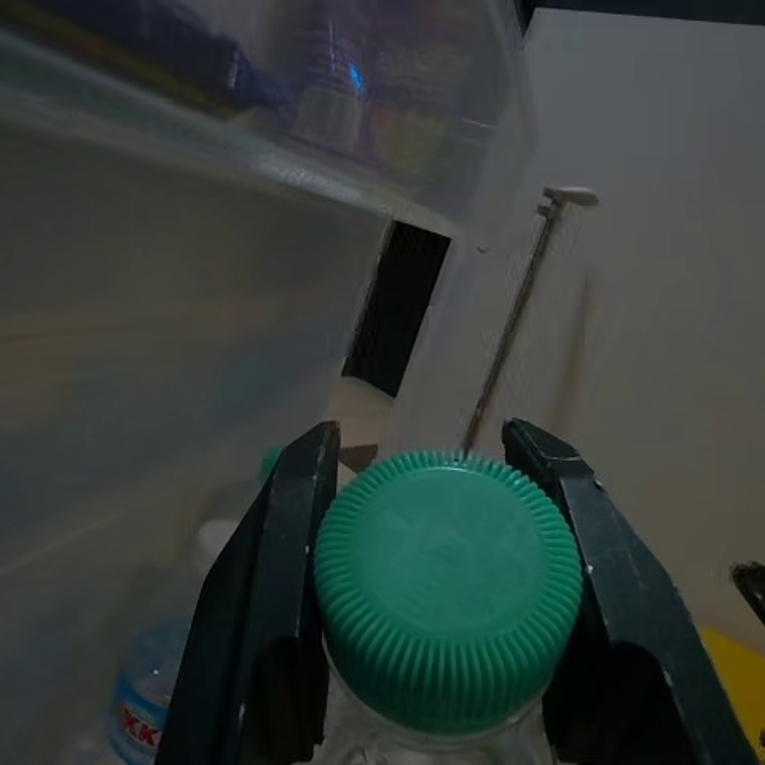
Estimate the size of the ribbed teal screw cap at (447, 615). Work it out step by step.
True span ≈ 3.2 cm
Endpoints: (447, 453), (447, 733)
Span in pixels = 733 - 453 = 280 px
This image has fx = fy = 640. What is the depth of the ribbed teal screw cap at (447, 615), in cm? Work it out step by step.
Distance from the camera = focal length * true span / span in pixels = 640 * 3.2 / 280 = 7.3 cm
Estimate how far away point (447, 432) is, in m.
0.77
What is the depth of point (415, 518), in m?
0.07
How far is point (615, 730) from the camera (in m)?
0.07
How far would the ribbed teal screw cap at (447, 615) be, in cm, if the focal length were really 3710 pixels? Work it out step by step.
Distance from the camera = focal length * true span / span in pixels = 3710 * 3.2 / 280 = 42.4 cm
